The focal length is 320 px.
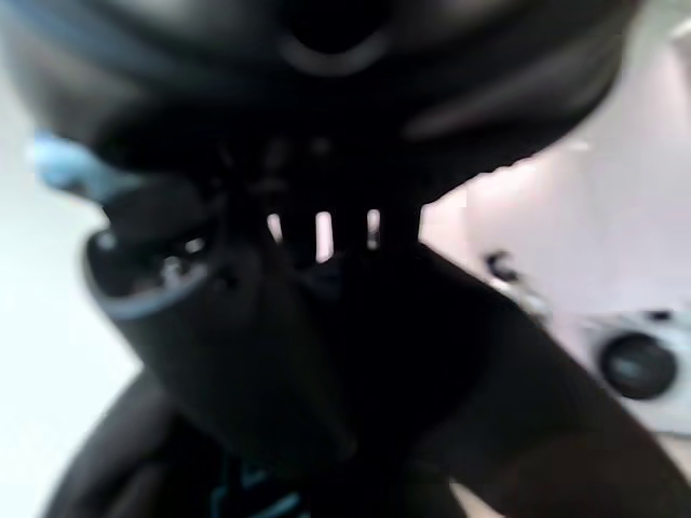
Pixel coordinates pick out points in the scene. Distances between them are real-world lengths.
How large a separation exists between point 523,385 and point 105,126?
10.0 cm

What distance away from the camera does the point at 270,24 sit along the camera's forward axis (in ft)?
0.15

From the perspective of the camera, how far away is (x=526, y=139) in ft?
0.22

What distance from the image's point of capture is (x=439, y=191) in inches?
2.84

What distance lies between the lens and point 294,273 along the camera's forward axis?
2.98 inches

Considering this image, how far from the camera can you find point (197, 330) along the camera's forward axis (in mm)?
61

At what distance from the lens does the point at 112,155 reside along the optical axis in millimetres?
56

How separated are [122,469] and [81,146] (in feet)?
0.23

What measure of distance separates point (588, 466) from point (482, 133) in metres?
0.08

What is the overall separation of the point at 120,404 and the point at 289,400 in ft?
0.14

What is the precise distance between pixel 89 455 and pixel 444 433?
8.3cm

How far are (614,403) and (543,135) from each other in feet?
0.22

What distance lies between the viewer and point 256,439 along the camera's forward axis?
75 mm

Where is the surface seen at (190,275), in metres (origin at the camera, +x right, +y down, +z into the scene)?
(-0.028, 0.001, 0.059)

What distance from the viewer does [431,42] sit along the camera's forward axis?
0.05 meters

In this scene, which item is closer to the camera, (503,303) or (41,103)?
(41,103)

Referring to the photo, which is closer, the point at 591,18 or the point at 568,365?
the point at 591,18

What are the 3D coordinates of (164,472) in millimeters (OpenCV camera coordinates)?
(-41, 46, 75)

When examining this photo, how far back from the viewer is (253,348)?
6.6 cm

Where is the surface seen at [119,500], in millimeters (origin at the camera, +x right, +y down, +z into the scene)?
(-50, 51, 72)

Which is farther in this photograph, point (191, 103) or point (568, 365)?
point (568, 365)
